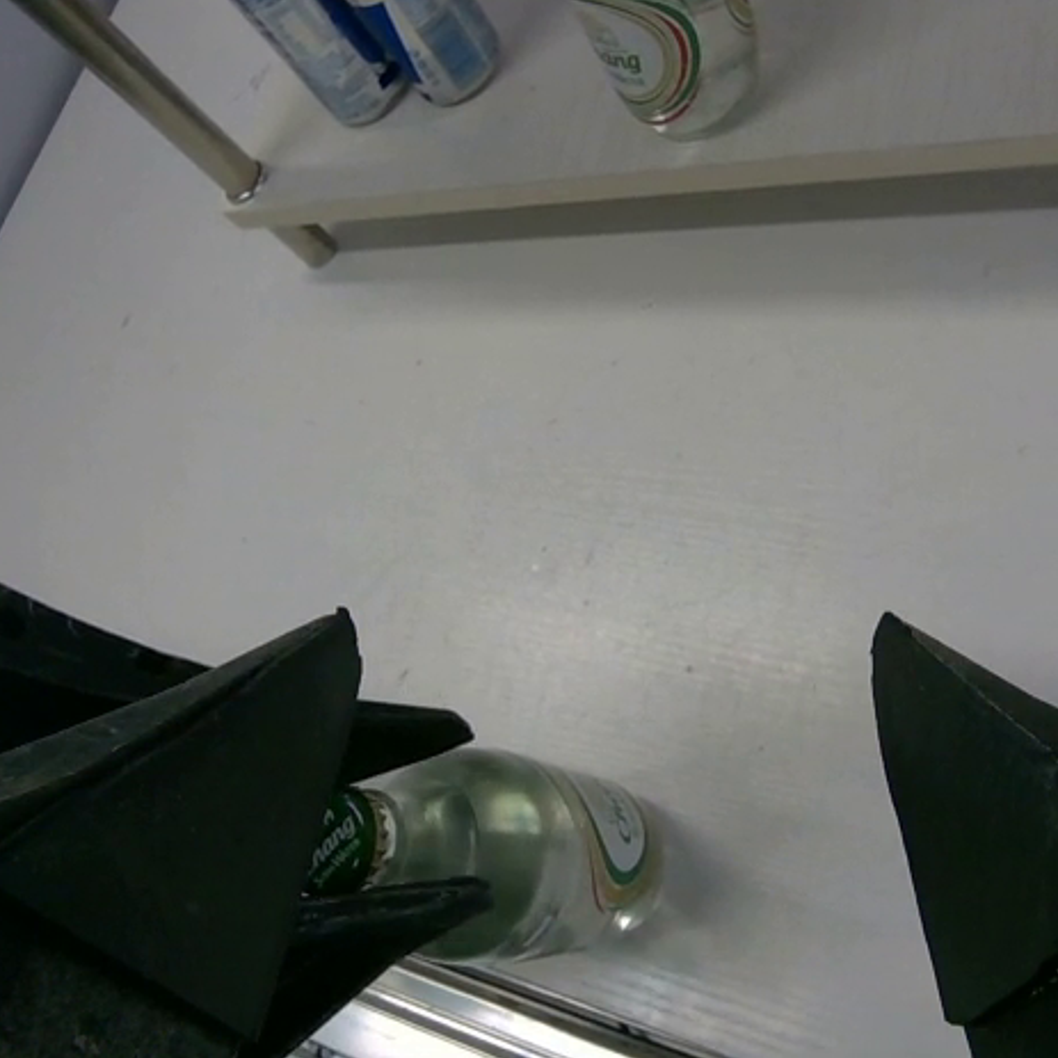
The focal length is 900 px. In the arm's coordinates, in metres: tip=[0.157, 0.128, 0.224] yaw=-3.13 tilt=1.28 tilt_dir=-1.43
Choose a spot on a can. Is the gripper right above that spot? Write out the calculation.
Can: at (437, 33)
Where the gripper would land: (857, 780)
Error right in the image ≈ -0.155 m
Error up in the image ≈ 0.346 m
Image right, in the arm's axes = (cos(yaw), sin(yaw)) = (cos(-3.13), sin(-3.13)) = (-1.000, -0.012)
Image up, in the arm's axes = (-sin(yaw), cos(yaw)) = (0.012, -1.000)
Move = error right × image right + error up × image up = -0.155 × (-1.000, -0.012) + 0.346 × (0.012, -1.000) = (0.159, -0.344) m
New position = tip + move = (0.157, 0.128) + (0.159, -0.344) = (0.316, -0.216) m
Length of the move = √(0.159² + (-0.344)²) = 0.379 m
Lined up (within 0.02 m)? 0.379 ≥ 0.02, so no
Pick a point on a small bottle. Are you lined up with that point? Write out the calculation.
Small bottle: at (565, 846)
Where the gripper would land: (857, 780)
Error right in the image ≈ -0.071 m
Error up in the image ≈ -0.027 m
Image right, in the arm's axes = (cos(yaw), sin(yaw)) = (cos(-3.13), sin(-3.13)) = (-1.000, -0.012)
Image up, in the arm's axes = (-sin(yaw), cos(yaw)) = (0.012, -1.000)
Move = error right × image right + error up × image up = -0.071 × (-1.000, -0.012) + (-0.027) × (0.012, -1.000) = (0.071, 0.028) m
New position = tip + move = (0.157, 0.128) + (0.071, 0.028) = (0.228, 0.156) m
Length of the move = √(0.071² + 0.028²) = 0.076 m
Lined up (within 0.02 m)? 0.076 ≥ 0.02, so no
